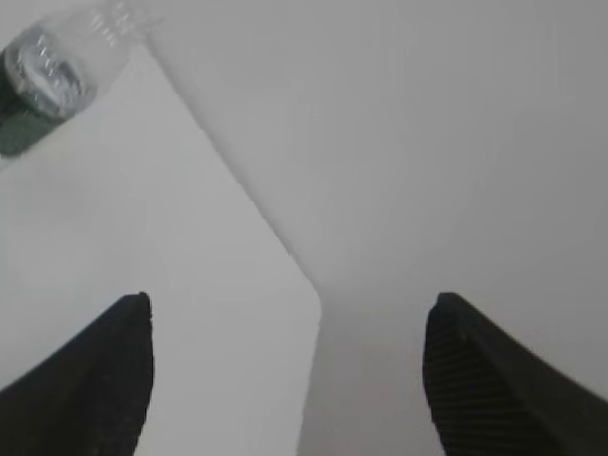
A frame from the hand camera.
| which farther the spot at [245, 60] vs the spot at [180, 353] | the spot at [245, 60] |
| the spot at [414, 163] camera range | 0.665 metres |
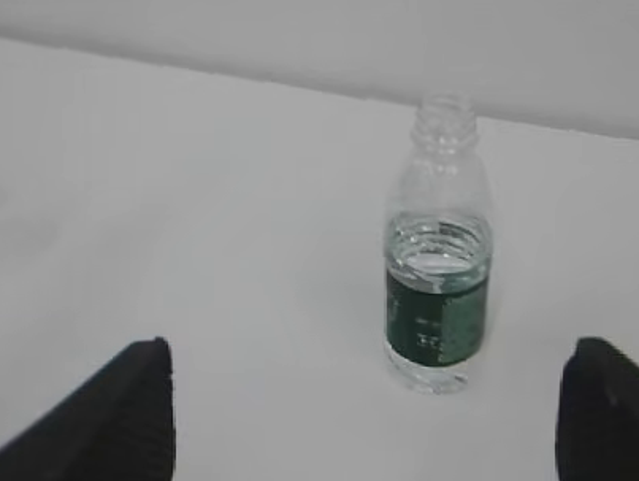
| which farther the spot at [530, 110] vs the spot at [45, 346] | the spot at [530, 110] |
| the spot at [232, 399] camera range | 0.453 metres |
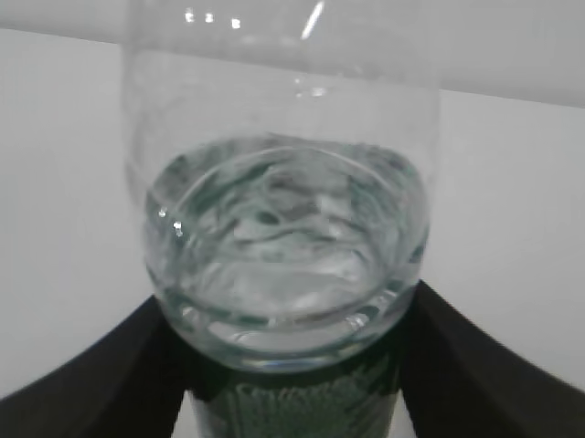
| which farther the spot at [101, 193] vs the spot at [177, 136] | the spot at [177, 136] |
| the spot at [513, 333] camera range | 0.173 metres |
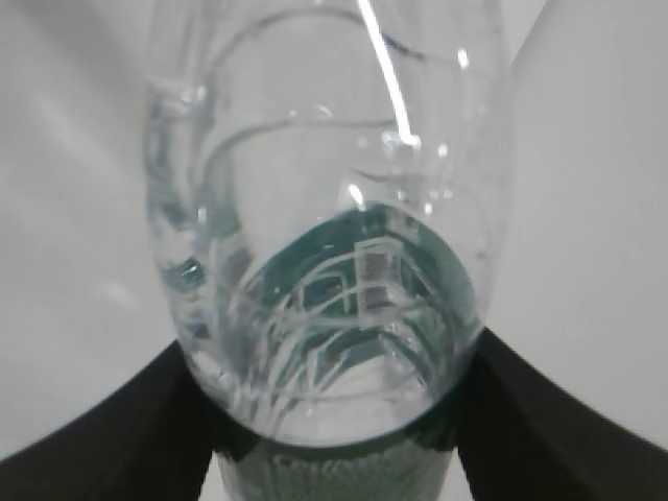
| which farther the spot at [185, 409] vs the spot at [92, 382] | the spot at [92, 382] |
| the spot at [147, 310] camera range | 0.266 metres |
